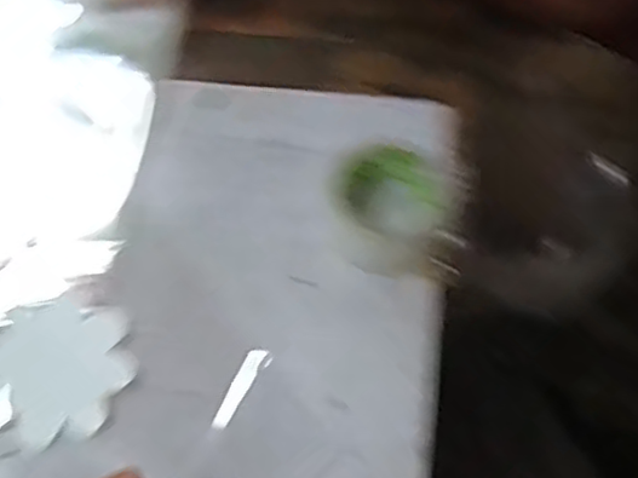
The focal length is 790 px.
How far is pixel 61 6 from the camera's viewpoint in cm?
72.9

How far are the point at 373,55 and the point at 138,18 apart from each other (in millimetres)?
227

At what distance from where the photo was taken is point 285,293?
0.606 metres

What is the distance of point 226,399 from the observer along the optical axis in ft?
1.791

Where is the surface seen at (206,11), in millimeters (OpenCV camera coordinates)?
(-106, -215, 751)

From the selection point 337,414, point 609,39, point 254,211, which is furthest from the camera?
point 609,39

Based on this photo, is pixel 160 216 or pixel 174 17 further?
pixel 174 17

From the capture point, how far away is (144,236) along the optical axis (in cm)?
63.6

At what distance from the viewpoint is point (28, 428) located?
1.868 feet

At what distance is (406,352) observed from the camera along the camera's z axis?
58.8 cm

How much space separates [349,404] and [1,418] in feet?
0.833

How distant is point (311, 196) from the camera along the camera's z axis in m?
0.643

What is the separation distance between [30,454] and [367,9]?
19.43 inches

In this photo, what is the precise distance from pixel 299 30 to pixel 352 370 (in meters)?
0.356

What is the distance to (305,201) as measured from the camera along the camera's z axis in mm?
641

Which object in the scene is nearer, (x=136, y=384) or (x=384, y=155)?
(x=136, y=384)

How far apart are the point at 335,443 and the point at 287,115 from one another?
0.951 ft

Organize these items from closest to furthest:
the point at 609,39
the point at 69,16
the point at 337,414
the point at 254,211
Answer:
the point at 337,414 < the point at 254,211 < the point at 69,16 < the point at 609,39

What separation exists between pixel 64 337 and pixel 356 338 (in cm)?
22.0

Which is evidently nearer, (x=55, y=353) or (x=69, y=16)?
(x=55, y=353)

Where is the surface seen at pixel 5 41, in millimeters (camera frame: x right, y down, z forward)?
(-281, -177, 710)

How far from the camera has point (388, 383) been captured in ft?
1.901

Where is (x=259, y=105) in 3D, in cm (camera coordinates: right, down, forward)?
(-5.3, -11.9, 70.9)
